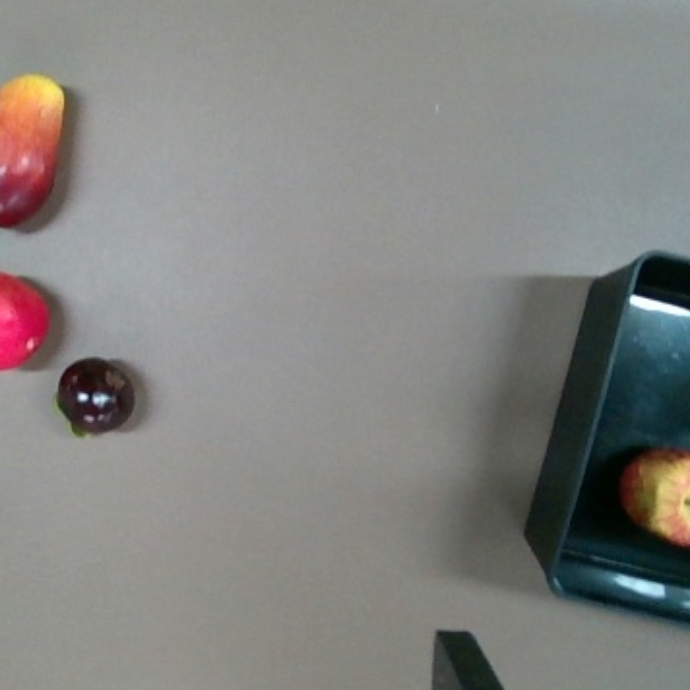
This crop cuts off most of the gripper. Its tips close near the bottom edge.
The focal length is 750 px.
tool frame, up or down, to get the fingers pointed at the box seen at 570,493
Down

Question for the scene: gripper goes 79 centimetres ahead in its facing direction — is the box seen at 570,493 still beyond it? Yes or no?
No

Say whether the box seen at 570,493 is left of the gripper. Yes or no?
No

